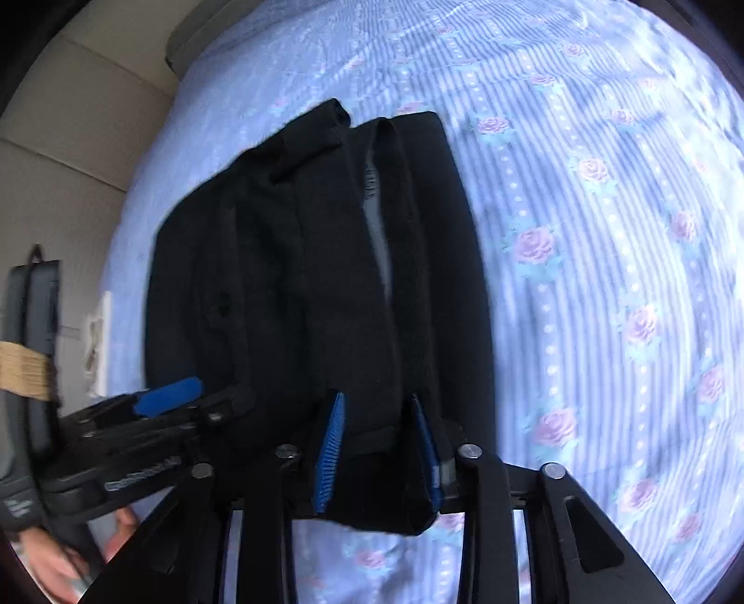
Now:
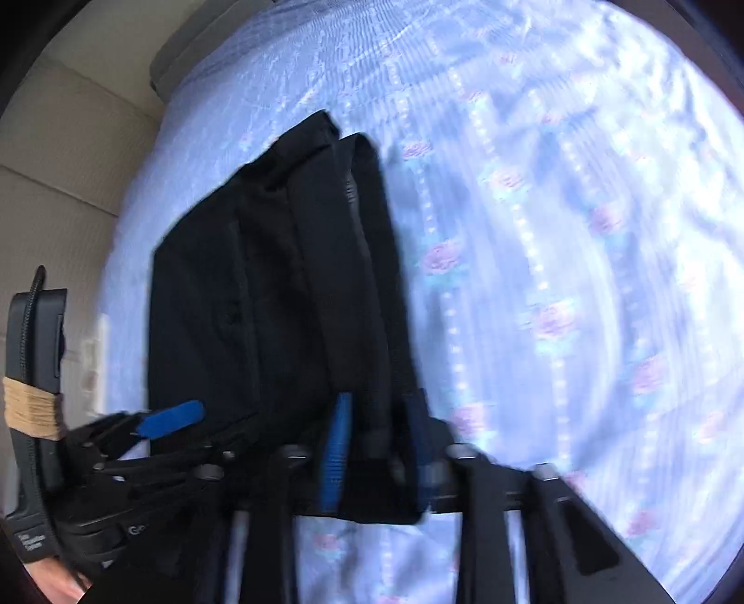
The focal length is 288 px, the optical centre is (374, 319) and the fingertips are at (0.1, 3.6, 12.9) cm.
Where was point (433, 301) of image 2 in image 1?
[525, 293]
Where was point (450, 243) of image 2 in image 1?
[544, 230]
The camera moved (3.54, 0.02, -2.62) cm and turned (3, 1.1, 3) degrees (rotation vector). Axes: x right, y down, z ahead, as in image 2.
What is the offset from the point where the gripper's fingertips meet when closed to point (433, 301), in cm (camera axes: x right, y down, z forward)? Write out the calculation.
Match in image 1: (525, 293)
Lens distortion: too large to triangulate
Estimated depth ≈ 14.4 cm
Right of the camera = (x - centre x) × depth / focal length = (433 - 374) × 14.4 / 288 = 3.0 cm
Down from the camera = (y - centre y) × depth / focal length = (301 - 319) × 14.4 / 288 = -0.9 cm
Offset = (right, down, depth) - fingertips = (3.0, -0.9, 14.4) - (0.1, 3.6, 12.9) = (2.9, -4.5, 1.5) cm
Between the fingers? no
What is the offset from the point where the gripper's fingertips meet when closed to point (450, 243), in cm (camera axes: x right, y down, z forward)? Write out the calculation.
Match in image 1: (544, 230)
Lens distortion: too large to triangulate
Estimated depth ≈ 14.5 cm
Right of the camera ≈ 4.1 cm
Down from the camera ≈ -4.0 cm
Offset = (right, down, depth) - fingertips = (4.1, -4.0, 14.5) - (0.1, 3.6, 12.9) = (4.0, -7.6, 1.6) cm
Between the fingers? no
